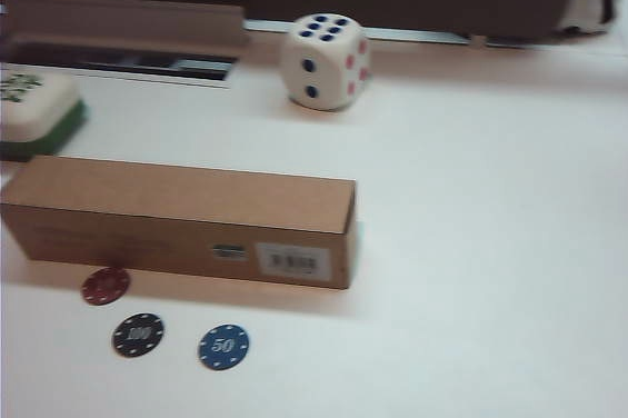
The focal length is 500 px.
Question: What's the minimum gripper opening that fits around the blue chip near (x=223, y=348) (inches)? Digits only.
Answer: 1.5

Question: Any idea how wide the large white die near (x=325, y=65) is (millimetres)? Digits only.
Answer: 106

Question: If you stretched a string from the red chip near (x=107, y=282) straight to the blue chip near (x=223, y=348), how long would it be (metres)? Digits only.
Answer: 0.128

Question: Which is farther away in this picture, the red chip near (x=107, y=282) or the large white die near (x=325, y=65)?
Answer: large white die

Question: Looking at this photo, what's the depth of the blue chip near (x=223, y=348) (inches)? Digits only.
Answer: 15.4

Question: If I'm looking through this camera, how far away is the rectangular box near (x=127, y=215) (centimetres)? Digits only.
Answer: 39.7

